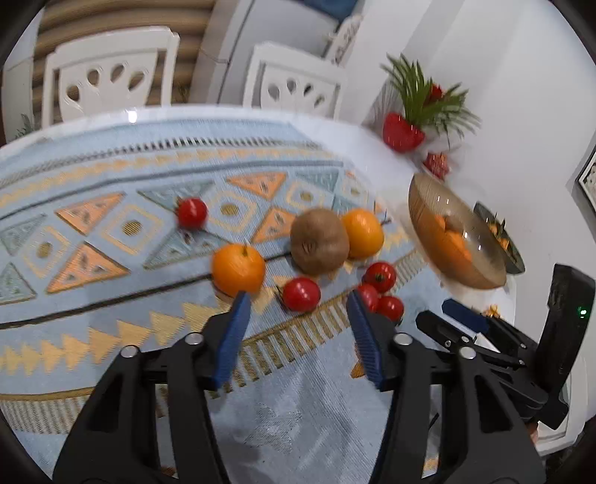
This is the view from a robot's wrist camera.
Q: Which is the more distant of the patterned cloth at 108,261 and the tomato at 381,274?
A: The tomato
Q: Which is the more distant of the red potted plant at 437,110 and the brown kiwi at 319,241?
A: The red potted plant
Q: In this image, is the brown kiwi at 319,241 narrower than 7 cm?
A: Yes
